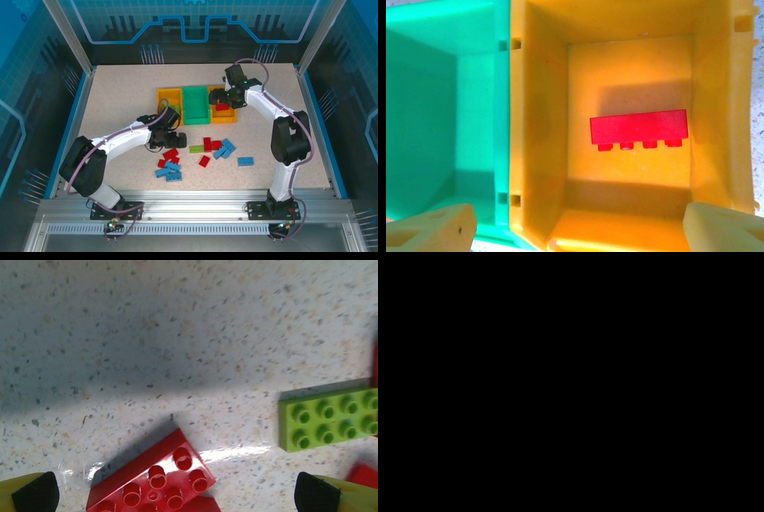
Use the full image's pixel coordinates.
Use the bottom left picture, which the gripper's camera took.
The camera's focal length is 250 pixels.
Quick one: lateral offset from the jaws to the loose red brick seen at (151, 495)? Answer: 13 mm to the left.
is the lime brick seen at (330, 421) left of the jaws Answer: No.
Which one, up or down in the camera frame, makes the tool point straight at the loose red brick seen at (151, 495)? Answer: Down.
